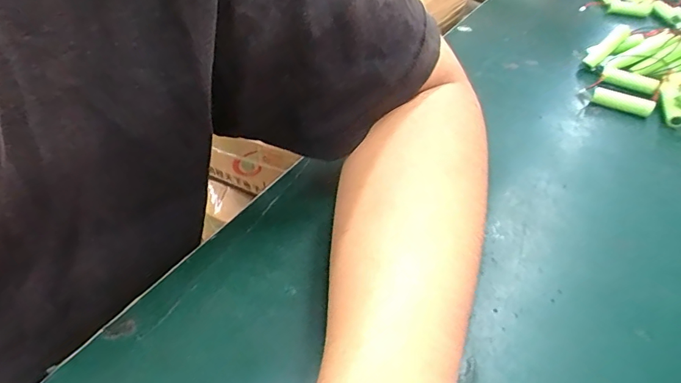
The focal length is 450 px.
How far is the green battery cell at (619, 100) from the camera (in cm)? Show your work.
Endpoints: (592, 94), (653, 110)
Actual size ≈ 5.8 cm
Apparent size = √((653 - 592)² + (110 - 94)²) = 63 px
Depth = focal length · actual size / apparent size = 450 · 5.8 / 63 = 41.4 cm
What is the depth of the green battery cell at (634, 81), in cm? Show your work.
Endpoints: (601, 73), (658, 88)
Actual size ≈ 5.8 cm
Apparent size = √((658 - 601)² + (88 - 73)²) = 59 px
Depth = focal length · actual size / apparent size = 450 · 5.8 / 59 = 44.2 cm
